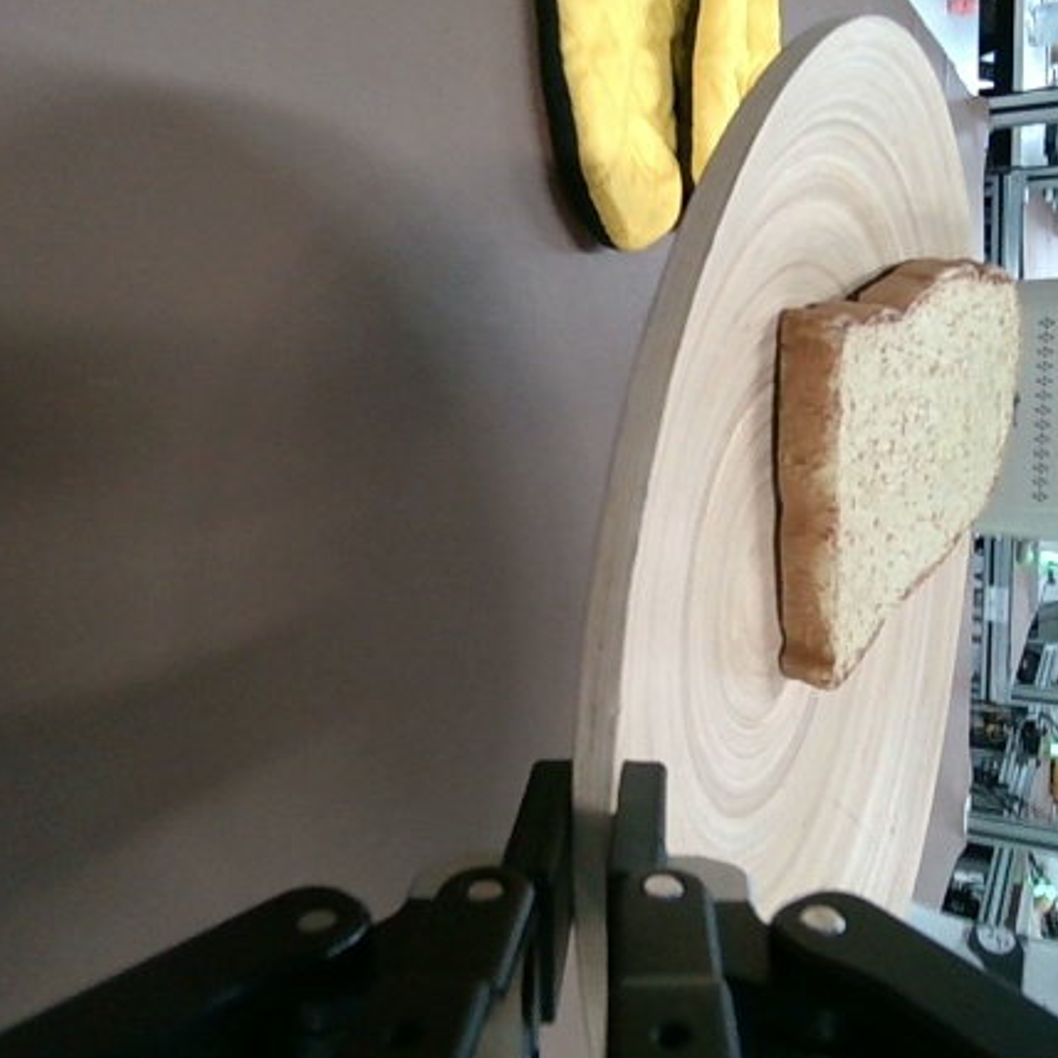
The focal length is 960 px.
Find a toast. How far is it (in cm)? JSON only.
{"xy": [898, 468], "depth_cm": 26.6}
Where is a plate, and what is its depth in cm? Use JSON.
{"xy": [750, 705], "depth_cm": 24.5}
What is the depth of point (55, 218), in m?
0.205
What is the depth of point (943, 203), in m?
0.304
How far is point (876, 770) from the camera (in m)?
0.323
